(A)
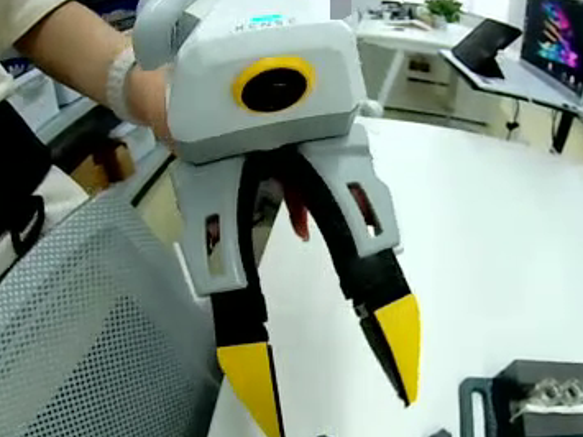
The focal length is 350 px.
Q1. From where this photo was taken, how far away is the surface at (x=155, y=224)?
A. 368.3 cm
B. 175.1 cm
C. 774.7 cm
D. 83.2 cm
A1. B.

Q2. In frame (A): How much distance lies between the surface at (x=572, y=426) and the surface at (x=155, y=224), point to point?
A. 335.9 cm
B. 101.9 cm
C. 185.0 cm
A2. C.

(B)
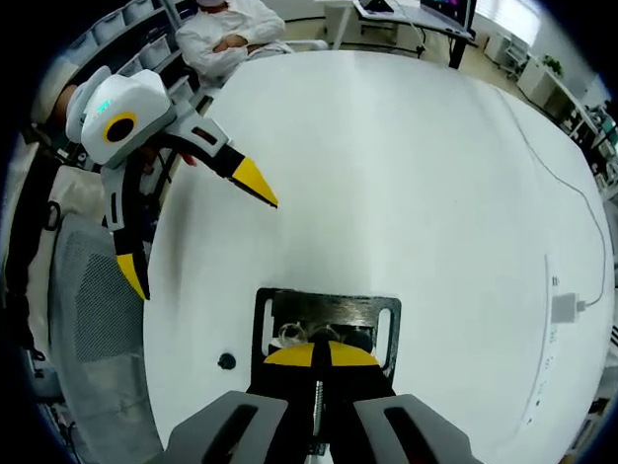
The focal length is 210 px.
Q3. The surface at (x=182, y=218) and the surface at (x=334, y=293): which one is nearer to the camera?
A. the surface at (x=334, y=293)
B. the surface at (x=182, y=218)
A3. A.

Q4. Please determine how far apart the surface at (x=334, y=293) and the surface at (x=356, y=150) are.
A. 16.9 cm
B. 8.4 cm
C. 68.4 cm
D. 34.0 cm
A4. A.

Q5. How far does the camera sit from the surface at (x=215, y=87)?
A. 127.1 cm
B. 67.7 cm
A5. B.

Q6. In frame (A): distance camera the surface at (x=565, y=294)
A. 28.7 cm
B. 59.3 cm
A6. A.

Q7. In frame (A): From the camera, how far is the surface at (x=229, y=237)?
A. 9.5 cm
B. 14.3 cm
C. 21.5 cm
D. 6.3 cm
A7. B.

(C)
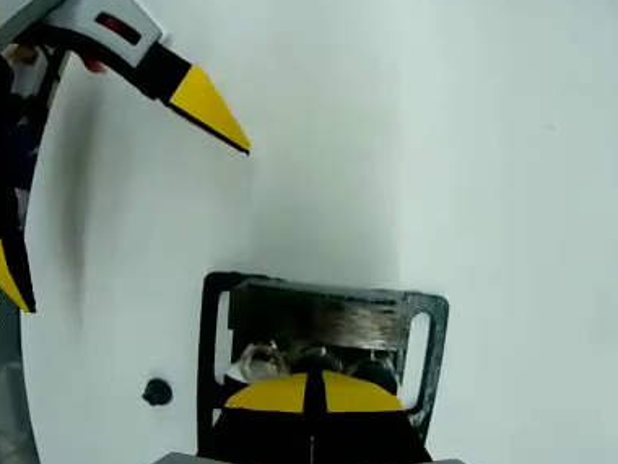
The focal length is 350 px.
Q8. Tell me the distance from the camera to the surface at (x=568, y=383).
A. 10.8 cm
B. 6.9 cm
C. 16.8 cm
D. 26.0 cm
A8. C.

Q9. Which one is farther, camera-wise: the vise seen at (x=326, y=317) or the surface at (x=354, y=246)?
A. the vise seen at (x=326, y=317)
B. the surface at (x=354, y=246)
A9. B.

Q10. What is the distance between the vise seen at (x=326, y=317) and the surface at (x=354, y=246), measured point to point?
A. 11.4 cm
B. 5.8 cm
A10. B.

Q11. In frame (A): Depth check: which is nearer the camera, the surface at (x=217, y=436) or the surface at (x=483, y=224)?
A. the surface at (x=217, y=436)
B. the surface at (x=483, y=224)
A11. A.

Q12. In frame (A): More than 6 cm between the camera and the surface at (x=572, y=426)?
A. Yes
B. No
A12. A.

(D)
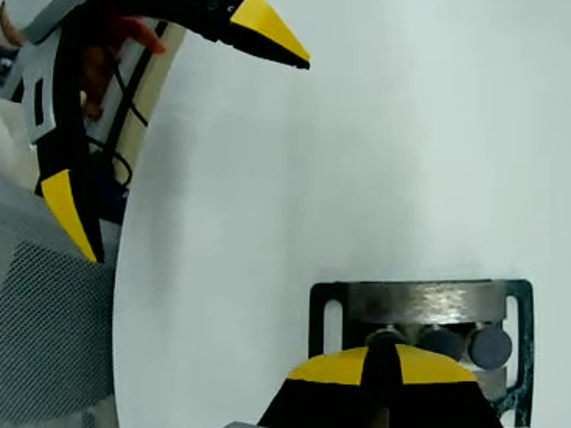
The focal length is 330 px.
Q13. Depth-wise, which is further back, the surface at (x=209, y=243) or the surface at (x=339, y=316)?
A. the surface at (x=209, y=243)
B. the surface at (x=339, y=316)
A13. A.

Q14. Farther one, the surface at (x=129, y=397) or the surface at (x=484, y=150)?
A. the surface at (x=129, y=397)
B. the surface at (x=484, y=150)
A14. A.

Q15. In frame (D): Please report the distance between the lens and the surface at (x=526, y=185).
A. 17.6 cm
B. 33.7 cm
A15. A.

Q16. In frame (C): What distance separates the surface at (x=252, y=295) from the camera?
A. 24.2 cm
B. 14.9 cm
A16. B.

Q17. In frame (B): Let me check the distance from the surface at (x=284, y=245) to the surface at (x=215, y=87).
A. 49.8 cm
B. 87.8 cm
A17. B.

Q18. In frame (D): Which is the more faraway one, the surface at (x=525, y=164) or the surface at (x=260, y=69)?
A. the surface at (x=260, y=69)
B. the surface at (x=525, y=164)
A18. A.

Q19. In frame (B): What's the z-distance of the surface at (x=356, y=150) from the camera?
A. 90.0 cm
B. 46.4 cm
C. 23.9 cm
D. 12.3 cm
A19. C.

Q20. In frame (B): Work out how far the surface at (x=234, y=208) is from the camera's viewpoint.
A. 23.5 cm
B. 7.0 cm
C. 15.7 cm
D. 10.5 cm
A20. A.

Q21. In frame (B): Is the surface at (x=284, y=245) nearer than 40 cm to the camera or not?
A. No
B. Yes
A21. B.

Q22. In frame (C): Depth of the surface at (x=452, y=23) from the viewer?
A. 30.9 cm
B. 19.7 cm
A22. B.

